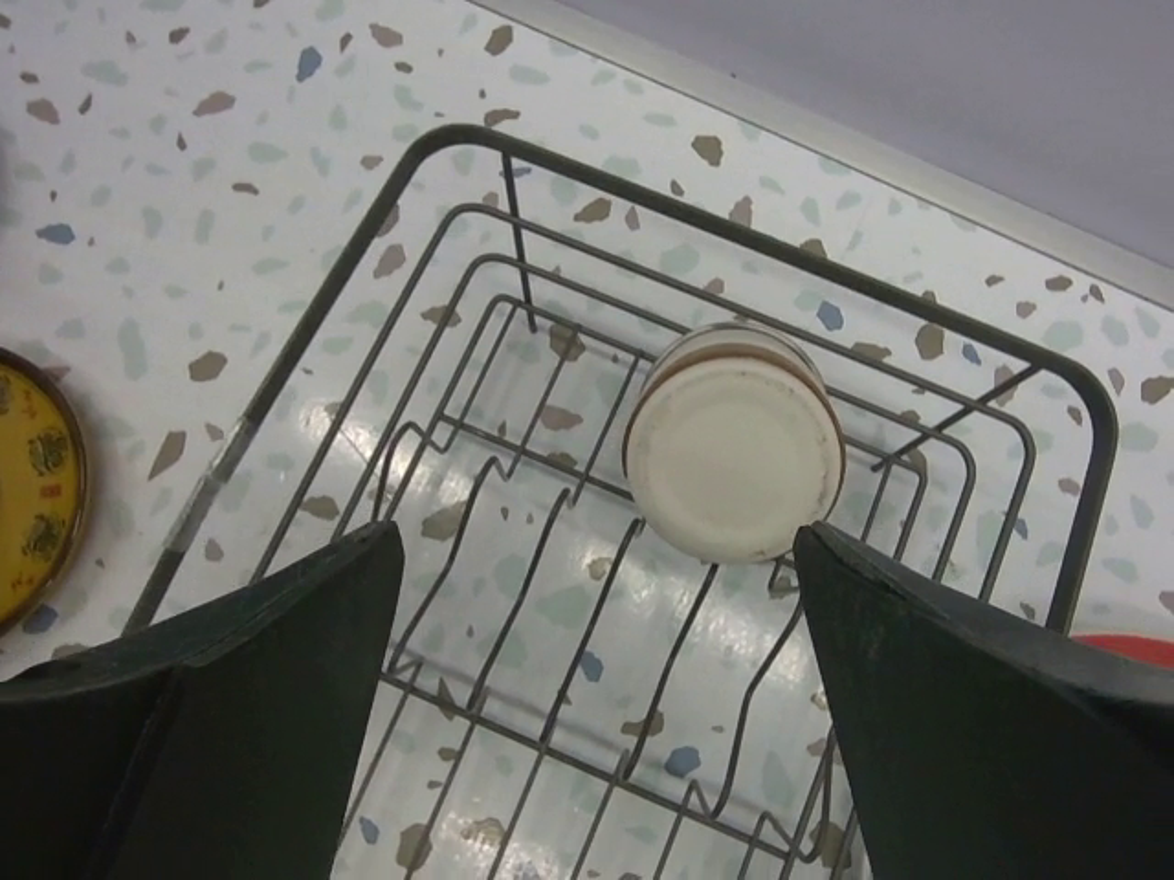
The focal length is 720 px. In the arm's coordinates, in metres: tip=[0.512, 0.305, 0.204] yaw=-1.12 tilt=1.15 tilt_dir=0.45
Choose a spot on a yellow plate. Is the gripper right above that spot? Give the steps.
Yellow plate: at (43, 450)
Spot straight below the gripper: (599, 599)
Offset right in the picture ≈ -0.260 m
Offset up in the picture ≈ 0.068 m
Picture right, in the arm's axes = (cos(yaw), sin(yaw)) = (cos(-1.12), sin(-1.12)) = (0.436, -0.900)
Picture up, in the arm's axes = (-sin(yaw), cos(yaw)) = (0.900, 0.436)
Move = offset right * picture right + offset up * picture up = -0.260 * (0.436, -0.900) + 0.068 * (0.900, 0.436) = (-0.052, 0.264) m
New position = tip + move = (0.512, 0.305) + (-0.052, 0.264) = (0.460, 0.569) m
Length of the move = sqrt((-0.052)^2 + 0.264^2) = 0.269 m
Lined up (within 0.02 m)? 0.269 >= 0.02, so no
